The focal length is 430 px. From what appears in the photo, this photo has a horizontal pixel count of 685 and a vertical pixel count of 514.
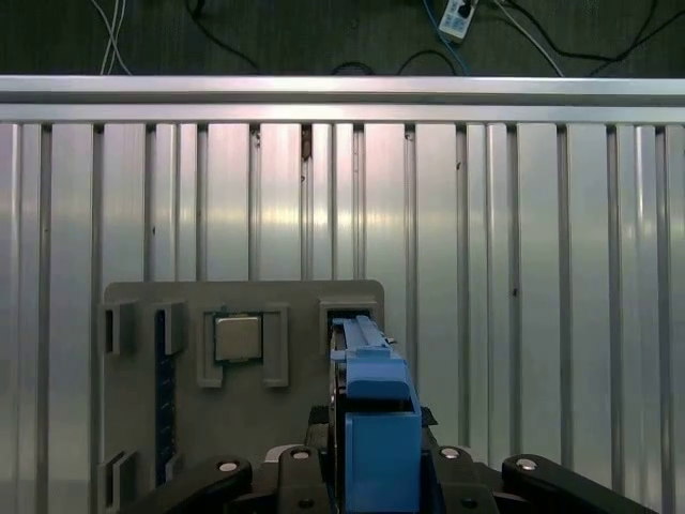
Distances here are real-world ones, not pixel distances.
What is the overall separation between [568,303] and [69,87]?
0.42 metres

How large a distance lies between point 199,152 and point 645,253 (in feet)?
1.18

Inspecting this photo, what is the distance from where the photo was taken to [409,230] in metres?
0.33

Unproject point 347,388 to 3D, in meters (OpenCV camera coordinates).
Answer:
(0.002, 0.037, 0.125)

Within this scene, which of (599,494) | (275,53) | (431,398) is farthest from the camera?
(275,53)

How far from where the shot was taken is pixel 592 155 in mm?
331

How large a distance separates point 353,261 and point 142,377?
179 millimetres

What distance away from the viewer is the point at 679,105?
33.4 cm

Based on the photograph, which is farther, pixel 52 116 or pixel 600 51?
pixel 600 51

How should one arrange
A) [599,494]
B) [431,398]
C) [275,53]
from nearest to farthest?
[599,494] < [431,398] < [275,53]

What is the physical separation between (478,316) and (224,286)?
19.4 cm

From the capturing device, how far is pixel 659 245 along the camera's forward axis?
33.2 cm

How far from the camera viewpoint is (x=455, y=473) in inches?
4.01

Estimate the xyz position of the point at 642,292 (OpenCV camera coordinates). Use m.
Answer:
(0.237, 0.024, 0.330)

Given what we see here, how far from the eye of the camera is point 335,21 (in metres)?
1.17

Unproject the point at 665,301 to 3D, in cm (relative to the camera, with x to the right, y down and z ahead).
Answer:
(25.6, 3.1, 33.1)

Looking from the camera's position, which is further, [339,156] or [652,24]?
[652,24]

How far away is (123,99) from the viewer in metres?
0.33

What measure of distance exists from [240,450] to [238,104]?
0.26m

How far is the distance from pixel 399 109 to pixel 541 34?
114.3cm

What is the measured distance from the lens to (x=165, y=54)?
1169mm

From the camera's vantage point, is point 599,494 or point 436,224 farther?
point 436,224

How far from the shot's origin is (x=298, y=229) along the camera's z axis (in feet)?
1.07
